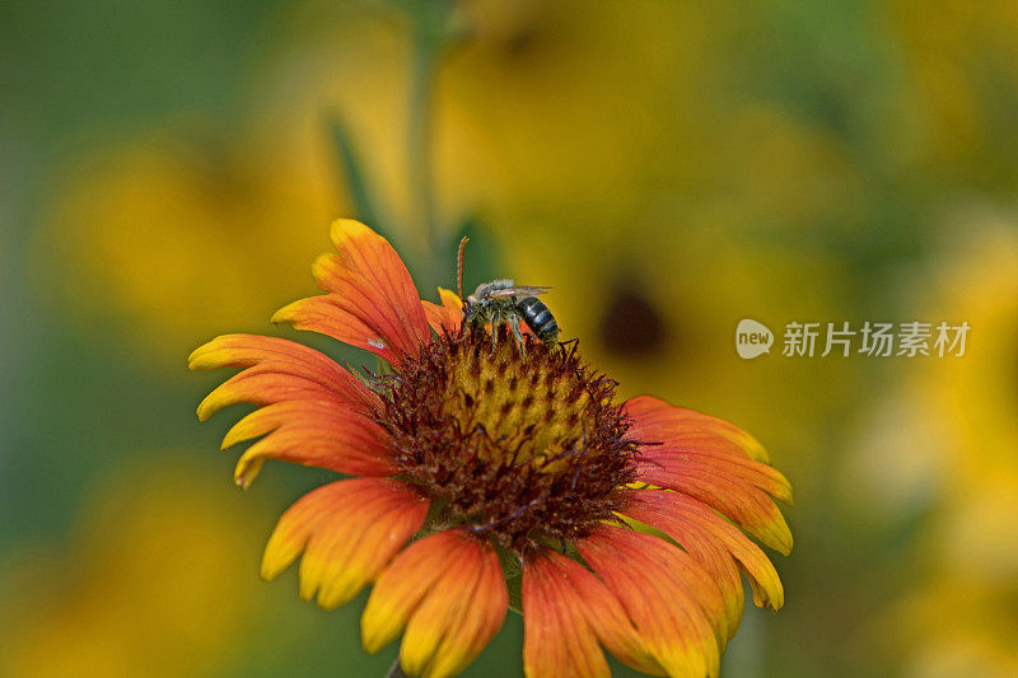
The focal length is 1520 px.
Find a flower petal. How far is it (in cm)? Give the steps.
Position in the image: (275, 374)
Edge pixels: (188, 361), (377, 397)
Size in the image = sqrt((377 - 188)**2 + (397 - 361)**2) = 192 px
True size ~ 1.7 cm
Distance = focal length * true size / size in the image = 1520 * 1.7 / 192 = 13.5 cm
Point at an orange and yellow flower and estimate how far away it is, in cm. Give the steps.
Position in the image: (495, 485)
Edge pixels: (195, 352), (775, 607)
Size in the image = sqrt((775 - 195)**2 + (607 - 352)**2) = 634 px
True size ~ 5.7 cm
Distance = focal length * true size / size in the image = 1520 * 5.7 / 634 = 13.7 cm
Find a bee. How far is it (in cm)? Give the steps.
Position in the image: (507, 307)
Edge pixels: (457, 283), (557, 331)
Size in the image = sqrt((557 - 457)**2 + (331 - 283)**2) = 111 px
True size ~ 1.1 cm
Distance = focal length * true size / size in the image = 1520 * 1.1 / 111 = 15.1 cm
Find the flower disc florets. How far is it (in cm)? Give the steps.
Position in the image: (509, 438)
Edge pixels: (384, 379), (621, 494)
Size in the image = sqrt((621 - 384)**2 + (494 - 379)**2) = 263 px
True size ~ 2.4 cm
Distance = focal length * true size / size in the image = 1520 * 2.4 / 263 = 13.9 cm
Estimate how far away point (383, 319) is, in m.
0.153
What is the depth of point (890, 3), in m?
0.206
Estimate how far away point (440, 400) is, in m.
0.141
